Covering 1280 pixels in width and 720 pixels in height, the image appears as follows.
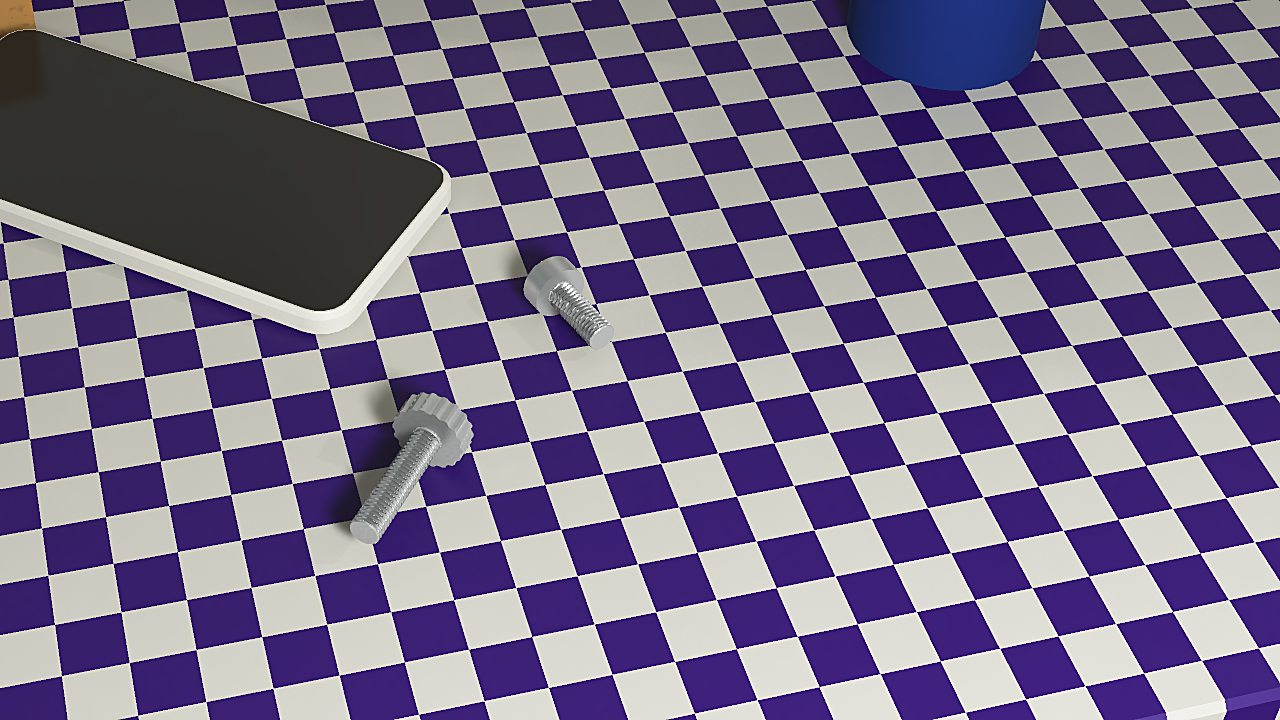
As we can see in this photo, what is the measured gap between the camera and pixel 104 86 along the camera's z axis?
628 mm

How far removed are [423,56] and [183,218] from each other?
4.20 inches

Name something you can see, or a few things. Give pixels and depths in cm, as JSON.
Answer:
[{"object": "phone", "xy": [205, 184], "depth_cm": 60.0}]

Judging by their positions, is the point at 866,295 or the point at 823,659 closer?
the point at 823,659

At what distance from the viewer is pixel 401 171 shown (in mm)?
608

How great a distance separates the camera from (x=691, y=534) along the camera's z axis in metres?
0.529

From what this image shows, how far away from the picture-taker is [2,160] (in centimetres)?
60.2

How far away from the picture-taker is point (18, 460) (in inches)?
21.04

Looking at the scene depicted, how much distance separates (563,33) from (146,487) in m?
0.218

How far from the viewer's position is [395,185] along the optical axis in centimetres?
60.4

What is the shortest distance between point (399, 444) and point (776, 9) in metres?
0.224

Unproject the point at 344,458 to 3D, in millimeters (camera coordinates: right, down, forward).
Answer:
(-74, 25, 541)

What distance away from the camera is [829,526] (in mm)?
533

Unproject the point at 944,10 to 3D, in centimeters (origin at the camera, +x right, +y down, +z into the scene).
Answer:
(9.0, -10.4, 64.3)

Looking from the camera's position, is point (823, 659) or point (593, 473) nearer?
point (823, 659)

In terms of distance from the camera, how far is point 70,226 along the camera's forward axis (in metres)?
0.585

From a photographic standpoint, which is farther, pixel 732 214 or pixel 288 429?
pixel 732 214

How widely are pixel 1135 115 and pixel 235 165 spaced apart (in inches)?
10.63
